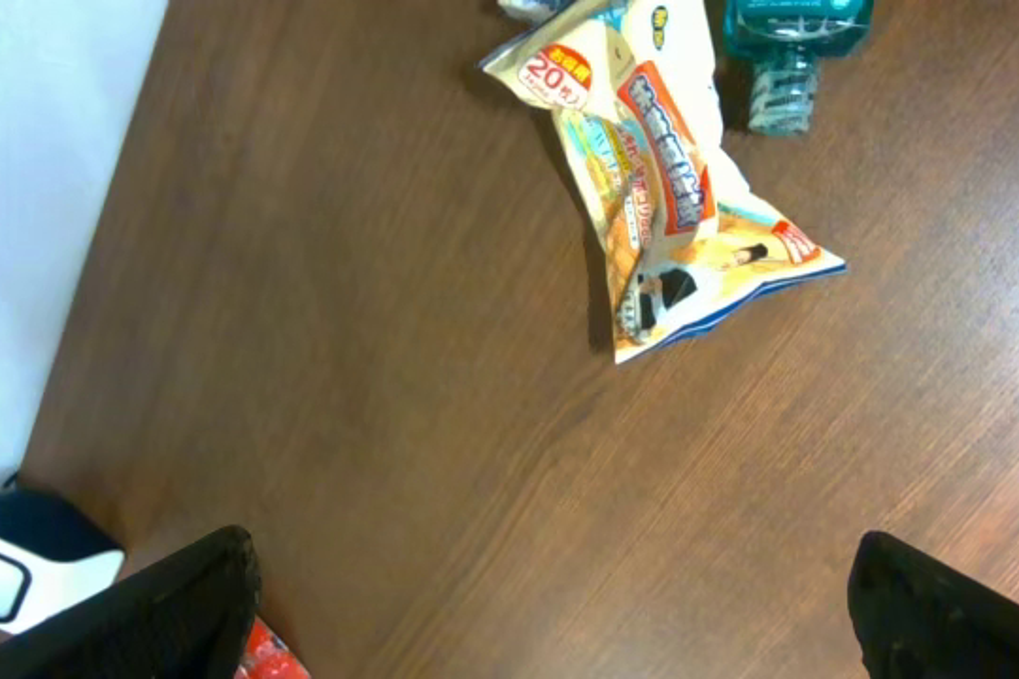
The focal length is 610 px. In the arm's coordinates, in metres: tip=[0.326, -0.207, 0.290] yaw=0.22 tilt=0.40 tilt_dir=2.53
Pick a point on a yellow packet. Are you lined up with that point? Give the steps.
Yellow packet: at (614, 66)
Going straight down, the gripper lands at: (680, 342)
Gap right in the image ≈ -0.034 m
Gap up in the image ≈ 0.140 m
Image right, in the arm's axes = (cos(yaw), sin(yaw)) = (cos(0.22), sin(0.22)) = (0.976, 0.218)
Image up, in the arm's axes = (-sin(yaw), cos(yaw)) = (-0.218, 0.976)
Move = gap right × image right + gap up × image up = -0.034 × (0.976, 0.218) + 0.140 × (-0.218, 0.976) = (-0.064, 0.129) m
New position = tip + move = (0.326, -0.207) + (-0.064, 0.129) = (0.262, -0.078) m
Length of the move = √((-0.064)² + 0.129²) = 0.144 m
Lined up (within 0.02 m)? 0.144 ≥ 0.02, so no
